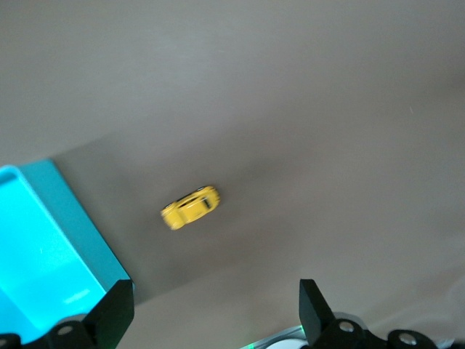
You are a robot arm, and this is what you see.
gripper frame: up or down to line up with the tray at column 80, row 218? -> down
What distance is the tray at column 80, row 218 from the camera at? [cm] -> about 49.5 centimeters
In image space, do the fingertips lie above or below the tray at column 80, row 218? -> below
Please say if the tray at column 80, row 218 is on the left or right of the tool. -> left
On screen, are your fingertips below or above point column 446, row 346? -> above
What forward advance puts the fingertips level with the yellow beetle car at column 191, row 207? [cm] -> about 33.4 centimeters
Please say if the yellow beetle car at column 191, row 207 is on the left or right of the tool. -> left
